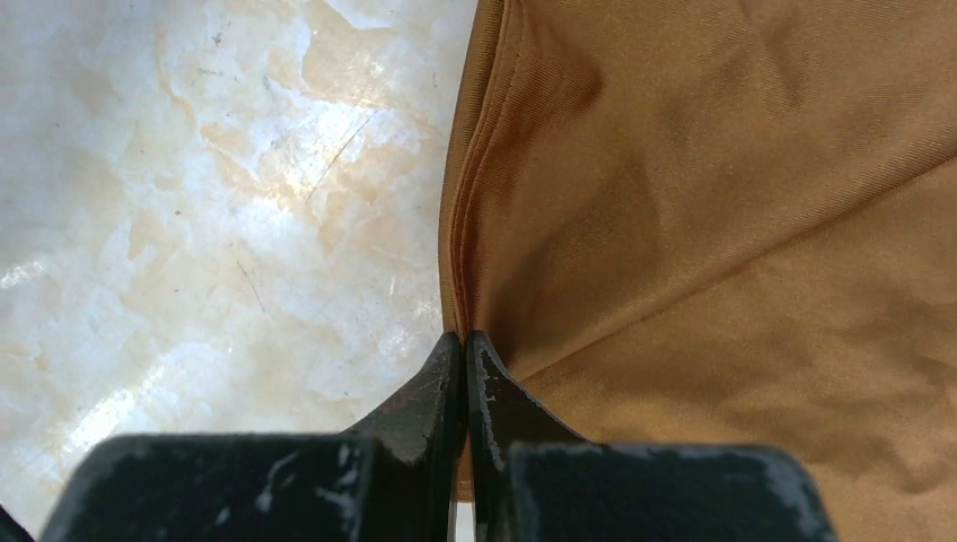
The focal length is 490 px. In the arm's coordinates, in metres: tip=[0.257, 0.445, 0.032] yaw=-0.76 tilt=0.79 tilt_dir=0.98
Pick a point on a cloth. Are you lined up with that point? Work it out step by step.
Cloth: pixel (699, 225)
Spot straight below the gripper: (472, 334)
Gap right in the image ≈ 0.067 m
Gap up in the image ≈ 0.036 m
Image right, in the arm's axes = (cos(yaw), sin(yaw)) = (cos(-0.76), sin(-0.76)) = (0.725, -0.689)
Image up, in the arm's axes = (-sin(yaw), cos(yaw)) = (0.689, 0.725)
Move = gap right · image right + gap up · image up = 0.067 · (0.725, -0.689) + 0.036 · (0.689, 0.725) = (0.073, -0.020) m
Goal = tip + move = (0.257, 0.445) + (0.073, -0.020) = (0.330, 0.425) m
Length of the move = √(0.073² + (-0.020)²) = 0.076 m
Lined up (within 0.02 m)? 0.076 ≥ 0.02, so no
